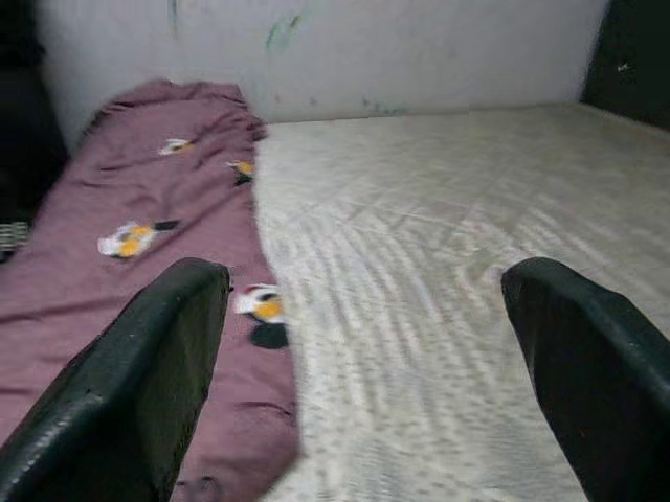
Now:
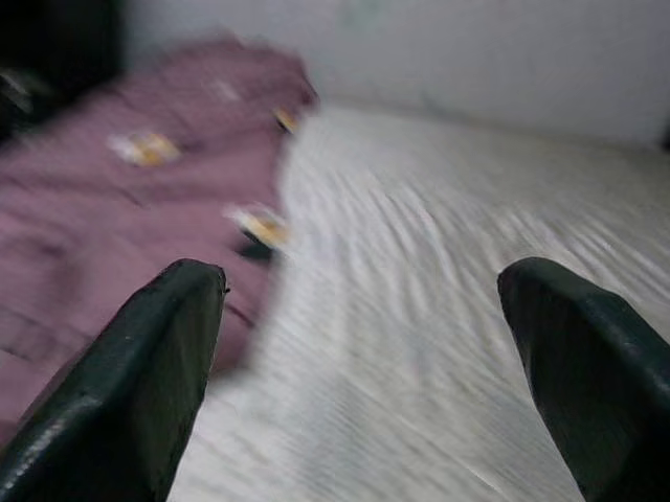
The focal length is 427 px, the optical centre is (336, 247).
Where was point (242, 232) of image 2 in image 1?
[247, 315]
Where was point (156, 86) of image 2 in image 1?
[106, 155]
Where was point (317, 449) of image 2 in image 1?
out of view
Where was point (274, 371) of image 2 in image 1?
[317, 448]
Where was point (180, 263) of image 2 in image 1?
on the gripper
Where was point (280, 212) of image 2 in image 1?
[271, 281]
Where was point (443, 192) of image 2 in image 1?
[403, 212]
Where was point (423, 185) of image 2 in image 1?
[384, 208]
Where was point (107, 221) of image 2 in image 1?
hidden
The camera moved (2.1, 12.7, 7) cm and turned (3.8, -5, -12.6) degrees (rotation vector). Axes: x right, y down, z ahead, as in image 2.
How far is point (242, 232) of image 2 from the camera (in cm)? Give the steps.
In image 1: (247, 315)
Lens distortion: small
Corrected for the turn = (247, 315) rotated by (-3.8, 5, 12.6) degrees = (269, 326)
Shift in y = 326 − 232 = 94 px
Pixels from centre = 326 − 247 = 79 px
Depth = (focal length × move down − pixels from centre × move ahead) ÷ shift = (427 × 12.7 − 79 × 7) ÷ 94 = (5422.9 − 553) ÷ 94 = 4869.9 ÷ 94 = 51.8 cm
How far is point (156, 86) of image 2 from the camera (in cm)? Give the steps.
In image 1: (106, 155)
Lens distortion: small
Corrected for the turn = (106, 155) rotated by (-3.8, 5, 12.6) degrees = (176, 146)
Shift in y = 146 − 86 = 60 px
Pixels from centre = 146 − 247 = -101 px
Depth = (focal length × move down − pixels from centre × move ahead) ÷ shift = (427 × 12.7 − (-101) × 7) ÷ 60 = (5422.9 − (-707)) ÷ 60 = 6129.9 ÷ 60 = 102.2 cm
